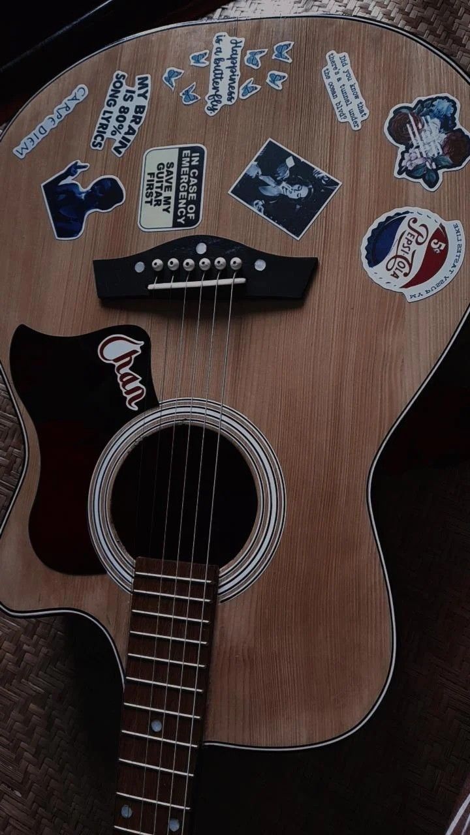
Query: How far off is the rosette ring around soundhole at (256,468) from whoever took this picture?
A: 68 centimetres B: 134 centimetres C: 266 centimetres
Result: A
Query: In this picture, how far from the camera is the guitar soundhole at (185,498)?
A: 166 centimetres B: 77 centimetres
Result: B
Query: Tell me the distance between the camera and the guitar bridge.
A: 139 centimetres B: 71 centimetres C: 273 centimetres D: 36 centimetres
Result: B
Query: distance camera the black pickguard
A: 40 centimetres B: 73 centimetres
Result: B
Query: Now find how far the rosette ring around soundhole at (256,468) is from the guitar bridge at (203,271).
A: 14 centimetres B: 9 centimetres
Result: A
